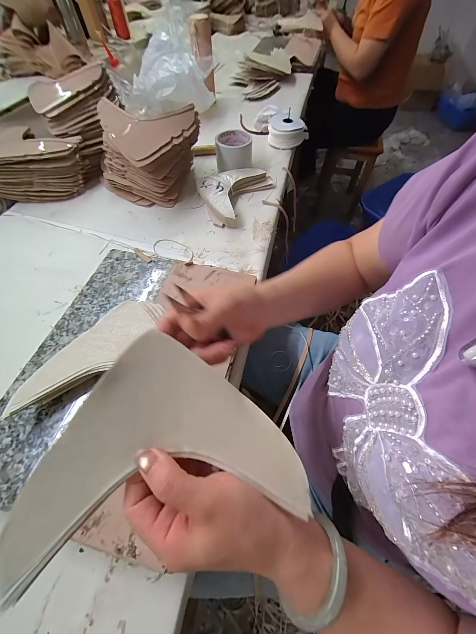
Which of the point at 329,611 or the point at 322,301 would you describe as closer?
the point at 329,611

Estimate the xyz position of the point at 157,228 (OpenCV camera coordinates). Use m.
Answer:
(-0.171, -0.190, 0.511)

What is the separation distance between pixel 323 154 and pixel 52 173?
6.515ft

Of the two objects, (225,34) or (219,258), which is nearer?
(219,258)

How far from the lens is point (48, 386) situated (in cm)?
29.1

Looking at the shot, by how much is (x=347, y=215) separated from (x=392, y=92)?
623 mm

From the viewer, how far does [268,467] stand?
181 mm

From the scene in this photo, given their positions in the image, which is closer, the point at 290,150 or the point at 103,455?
the point at 103,455

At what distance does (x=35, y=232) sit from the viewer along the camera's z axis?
0.505 meters

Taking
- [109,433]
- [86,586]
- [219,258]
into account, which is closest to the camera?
[109,433]

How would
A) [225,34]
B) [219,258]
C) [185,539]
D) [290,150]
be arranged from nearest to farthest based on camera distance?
[185,539]
[219,258]
[290,150]
[225,34]

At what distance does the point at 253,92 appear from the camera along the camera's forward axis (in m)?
0.881

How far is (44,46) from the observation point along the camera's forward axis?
66.0 centimetres

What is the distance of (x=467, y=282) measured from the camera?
0.164 metres

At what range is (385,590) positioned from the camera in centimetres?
18.2

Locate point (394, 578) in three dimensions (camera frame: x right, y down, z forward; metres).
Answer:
(0.125, 0.210, 0.192)

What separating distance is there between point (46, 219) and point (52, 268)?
154 millimetres

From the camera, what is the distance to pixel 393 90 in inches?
44.87

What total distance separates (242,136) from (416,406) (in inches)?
27.38

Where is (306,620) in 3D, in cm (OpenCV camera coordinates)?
(4.7, 21.0, 16.6)

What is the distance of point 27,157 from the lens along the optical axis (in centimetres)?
49.7

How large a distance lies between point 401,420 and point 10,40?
1.181 metres

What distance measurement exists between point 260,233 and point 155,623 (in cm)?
55.8
